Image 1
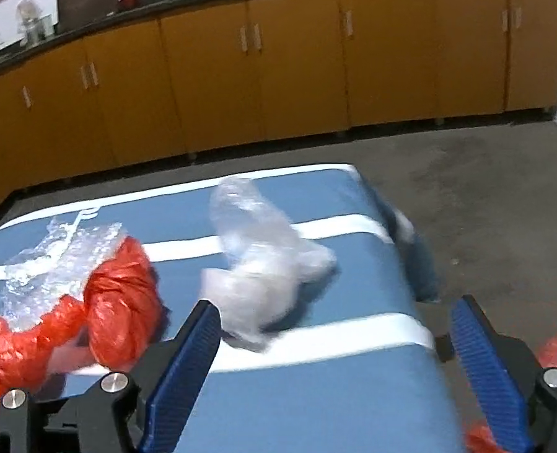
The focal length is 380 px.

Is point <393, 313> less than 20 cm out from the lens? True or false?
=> False
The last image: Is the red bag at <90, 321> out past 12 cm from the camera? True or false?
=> True
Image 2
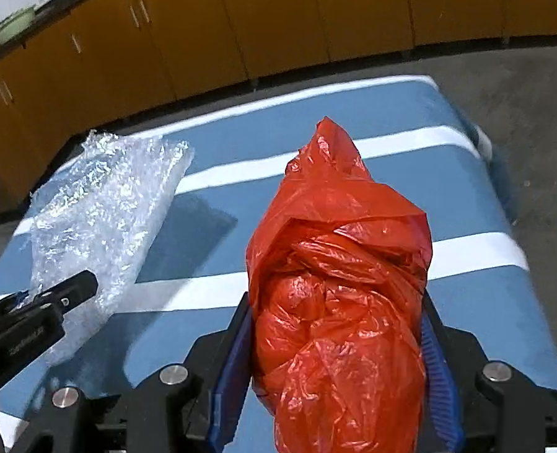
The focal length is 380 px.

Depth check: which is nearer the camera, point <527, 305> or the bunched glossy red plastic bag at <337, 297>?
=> The bunched glossy red plastic bag at <337, 297>
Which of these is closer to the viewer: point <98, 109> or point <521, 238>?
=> Point <521, 238>
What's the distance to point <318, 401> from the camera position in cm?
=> About 8.4 cm
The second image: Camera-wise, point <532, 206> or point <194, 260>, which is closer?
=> Point <194, 260>
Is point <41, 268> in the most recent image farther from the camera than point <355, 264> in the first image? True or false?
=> False
